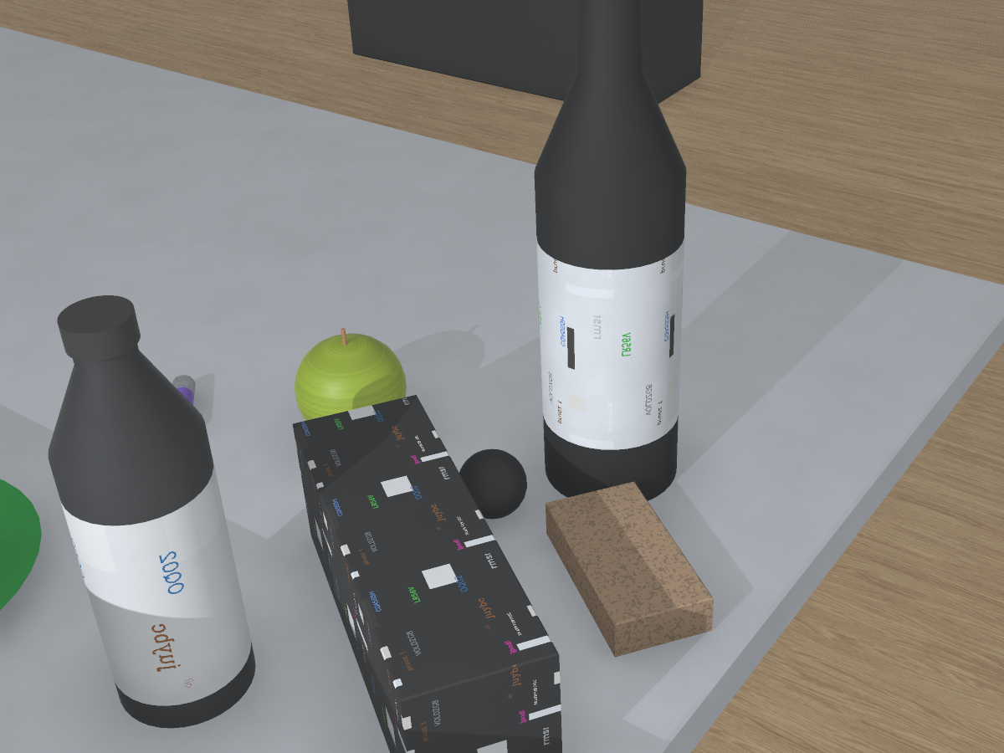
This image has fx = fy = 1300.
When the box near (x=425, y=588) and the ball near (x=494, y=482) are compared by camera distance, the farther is the ball.
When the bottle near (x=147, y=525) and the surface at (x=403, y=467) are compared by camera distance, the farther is the surface at (x=403, y=467).
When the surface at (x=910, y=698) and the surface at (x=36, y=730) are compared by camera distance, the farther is the surface at (x=910, y=698).
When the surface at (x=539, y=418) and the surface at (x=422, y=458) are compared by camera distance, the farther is the surface at (x=539, y=418).
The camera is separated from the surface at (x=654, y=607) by 62.3 centimetres.
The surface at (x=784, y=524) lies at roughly 70.4 centimetres from the camera.
